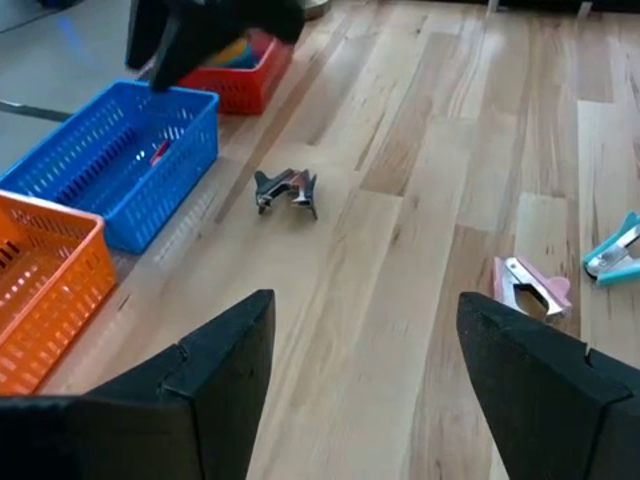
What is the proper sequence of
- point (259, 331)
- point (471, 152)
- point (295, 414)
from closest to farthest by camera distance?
point (259, 331), point (295, 414), point (471, 152)

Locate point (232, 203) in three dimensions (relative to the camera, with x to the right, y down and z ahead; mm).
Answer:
(-73, -31, 366)

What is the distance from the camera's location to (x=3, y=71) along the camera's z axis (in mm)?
2460

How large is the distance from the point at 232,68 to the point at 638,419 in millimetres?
434

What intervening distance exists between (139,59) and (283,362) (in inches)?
9.81

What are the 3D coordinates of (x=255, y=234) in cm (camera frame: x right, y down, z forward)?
(-5.1, -0.5, 34.2)

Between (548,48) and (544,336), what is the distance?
51.1cm

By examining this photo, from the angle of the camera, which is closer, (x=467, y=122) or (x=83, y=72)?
(x=467, y=122)

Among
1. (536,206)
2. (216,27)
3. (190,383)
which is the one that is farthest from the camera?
(536,206)

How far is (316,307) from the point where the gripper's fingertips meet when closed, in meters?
0.187

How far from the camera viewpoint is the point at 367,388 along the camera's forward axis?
25.5 cm

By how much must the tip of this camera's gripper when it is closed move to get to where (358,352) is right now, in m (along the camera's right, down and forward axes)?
(0.011, 0.050, 0.161)

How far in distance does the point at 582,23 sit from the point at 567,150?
0.247 m

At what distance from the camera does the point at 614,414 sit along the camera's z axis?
56 mm

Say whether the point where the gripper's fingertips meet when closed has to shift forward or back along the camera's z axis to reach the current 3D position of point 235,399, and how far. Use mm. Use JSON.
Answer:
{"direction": "back", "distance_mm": 34}

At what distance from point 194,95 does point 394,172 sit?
185mm

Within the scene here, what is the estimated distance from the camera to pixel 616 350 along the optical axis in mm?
255

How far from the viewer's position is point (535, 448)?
74mm

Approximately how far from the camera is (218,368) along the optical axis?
0.067 meters

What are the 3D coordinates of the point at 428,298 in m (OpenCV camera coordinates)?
(0.074, 0.039, 0.290)

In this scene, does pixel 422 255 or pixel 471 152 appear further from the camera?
pixel 471 152

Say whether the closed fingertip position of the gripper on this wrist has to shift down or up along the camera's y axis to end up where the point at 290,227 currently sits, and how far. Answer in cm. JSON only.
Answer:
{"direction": "up", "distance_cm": 3.0}

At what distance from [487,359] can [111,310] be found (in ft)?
0.939

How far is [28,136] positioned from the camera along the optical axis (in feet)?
6.656

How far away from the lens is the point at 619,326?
0.868ft

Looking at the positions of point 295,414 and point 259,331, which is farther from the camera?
point 295,414

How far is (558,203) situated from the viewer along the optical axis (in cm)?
33.3
